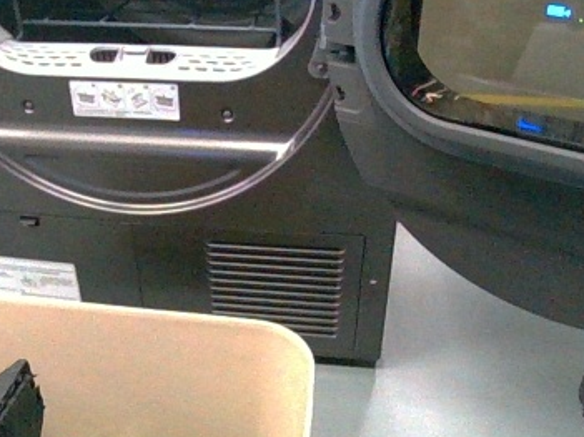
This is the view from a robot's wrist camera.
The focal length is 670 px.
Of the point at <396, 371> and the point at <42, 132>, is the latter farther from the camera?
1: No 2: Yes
1
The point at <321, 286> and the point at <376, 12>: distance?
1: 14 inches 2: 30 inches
1
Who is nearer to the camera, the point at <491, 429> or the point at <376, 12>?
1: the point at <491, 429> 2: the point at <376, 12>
2
